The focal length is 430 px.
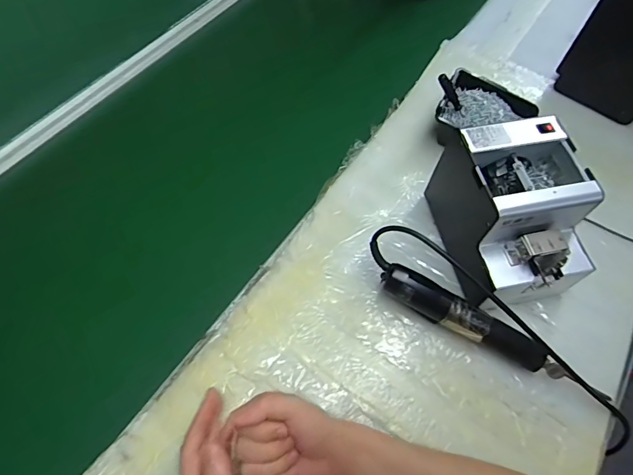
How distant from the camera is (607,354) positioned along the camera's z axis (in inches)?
20.69

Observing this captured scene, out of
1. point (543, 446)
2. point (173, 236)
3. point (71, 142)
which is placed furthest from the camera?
point (173, 236)

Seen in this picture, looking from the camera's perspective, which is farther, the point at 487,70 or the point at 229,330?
the point at 487,70

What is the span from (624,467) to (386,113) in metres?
1.345

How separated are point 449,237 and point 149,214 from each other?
0.506 metres

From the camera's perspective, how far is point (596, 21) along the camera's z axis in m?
0.641

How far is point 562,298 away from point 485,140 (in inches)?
9.21

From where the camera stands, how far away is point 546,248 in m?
0.479

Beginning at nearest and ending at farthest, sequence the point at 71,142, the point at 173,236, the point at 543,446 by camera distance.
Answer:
the point at 543,446 → the point at 71,142 → the point at 173,236

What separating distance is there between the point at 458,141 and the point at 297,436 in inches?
14.27

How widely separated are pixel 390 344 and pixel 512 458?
0.174m

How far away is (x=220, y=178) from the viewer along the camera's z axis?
0.768 m

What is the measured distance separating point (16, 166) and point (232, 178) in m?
0.323

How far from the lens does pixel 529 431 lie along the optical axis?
0.477m

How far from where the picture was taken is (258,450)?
375 mm

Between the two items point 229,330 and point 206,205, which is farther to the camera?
point 206,205

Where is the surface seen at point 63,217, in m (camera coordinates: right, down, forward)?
(-0.411, -0.033, 0.705)

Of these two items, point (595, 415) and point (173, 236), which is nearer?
point (595, 415)

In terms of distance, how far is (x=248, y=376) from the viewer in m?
0.494

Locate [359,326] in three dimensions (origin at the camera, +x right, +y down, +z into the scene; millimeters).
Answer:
(52, 108, 527)

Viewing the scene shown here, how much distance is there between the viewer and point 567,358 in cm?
51.5

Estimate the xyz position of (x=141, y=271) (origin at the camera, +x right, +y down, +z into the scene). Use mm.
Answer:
(-309, 61, 766)

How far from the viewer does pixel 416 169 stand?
65.8cm
